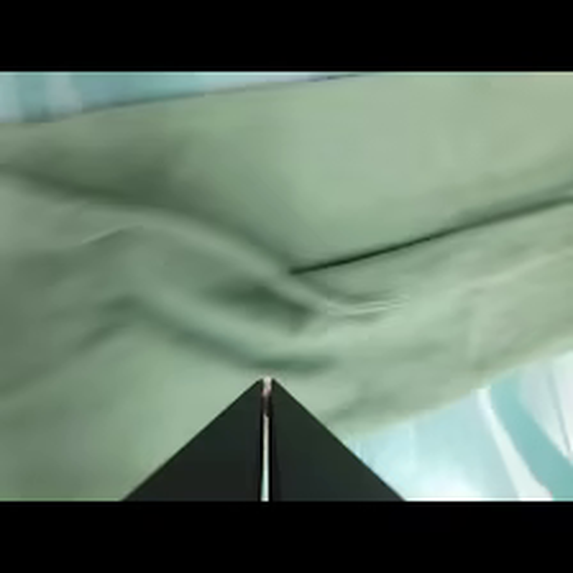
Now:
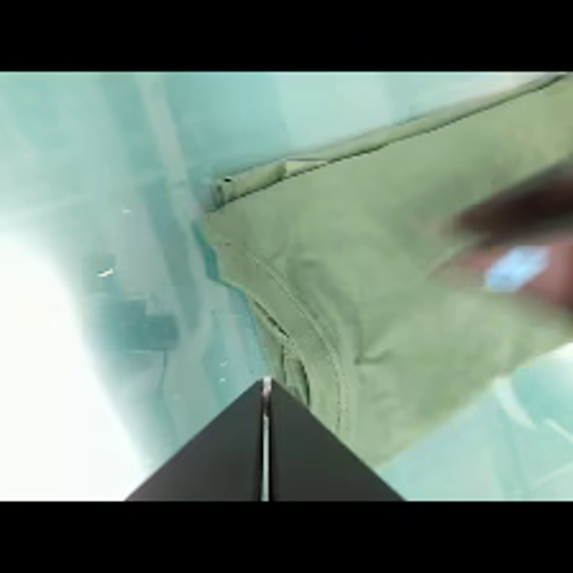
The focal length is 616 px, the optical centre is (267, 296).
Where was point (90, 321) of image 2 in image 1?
out of view
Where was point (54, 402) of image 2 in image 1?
out of view
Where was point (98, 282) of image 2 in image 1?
out of view
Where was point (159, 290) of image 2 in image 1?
out of view
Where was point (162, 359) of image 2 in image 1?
out of view
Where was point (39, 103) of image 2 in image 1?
out of view
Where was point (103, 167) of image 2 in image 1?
out of view
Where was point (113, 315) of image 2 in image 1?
out of view
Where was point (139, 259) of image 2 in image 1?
out of view
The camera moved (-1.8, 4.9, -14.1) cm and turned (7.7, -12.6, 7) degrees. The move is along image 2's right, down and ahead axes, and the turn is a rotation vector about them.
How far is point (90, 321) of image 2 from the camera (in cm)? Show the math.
Match in image 1: out of view, so can't triangulate
Estimated depth ~ 40.4 cm
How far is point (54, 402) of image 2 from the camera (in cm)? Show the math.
Match in image 1: out of view, so can't triangulate
Estimated depth ~ 40.2 cm
